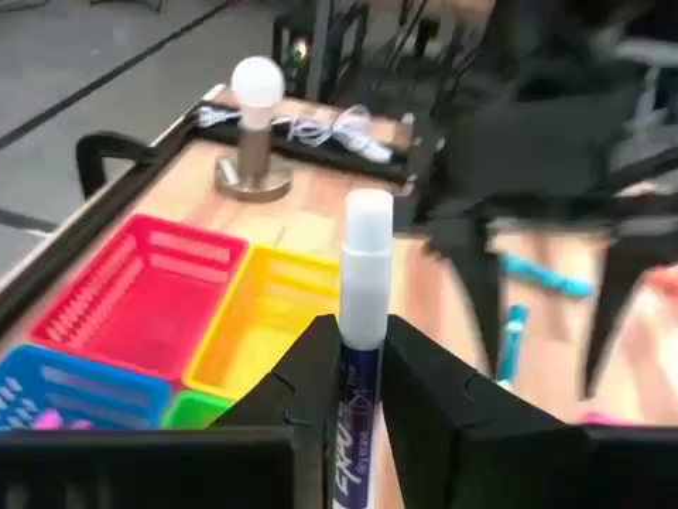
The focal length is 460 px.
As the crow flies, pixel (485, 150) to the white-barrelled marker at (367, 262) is 11.5 cm.
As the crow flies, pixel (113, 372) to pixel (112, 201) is 26.1 cm.
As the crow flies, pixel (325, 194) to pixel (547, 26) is 40.1 cm.
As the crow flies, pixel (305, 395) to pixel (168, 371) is 32.7 cm.
